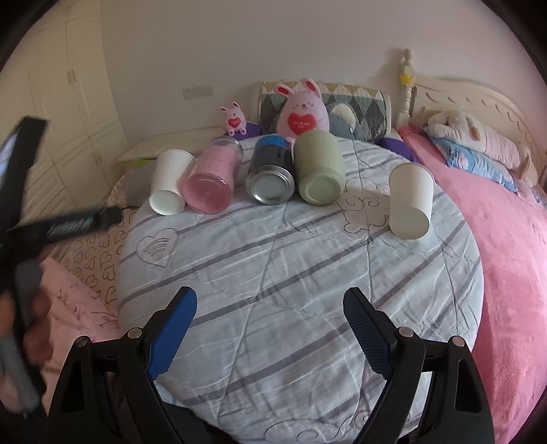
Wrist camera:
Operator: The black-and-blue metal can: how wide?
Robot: About 0.058 metres.
